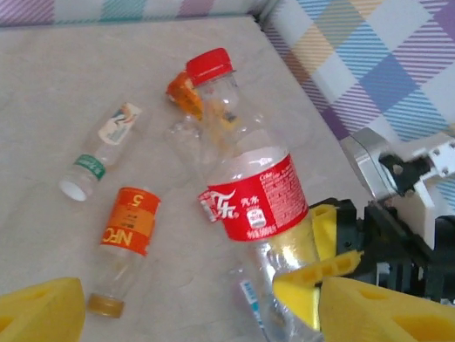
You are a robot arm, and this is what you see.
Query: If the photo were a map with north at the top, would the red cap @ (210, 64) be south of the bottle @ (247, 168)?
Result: no
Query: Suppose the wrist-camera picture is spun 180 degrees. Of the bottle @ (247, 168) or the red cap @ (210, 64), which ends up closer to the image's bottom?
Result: the red cap
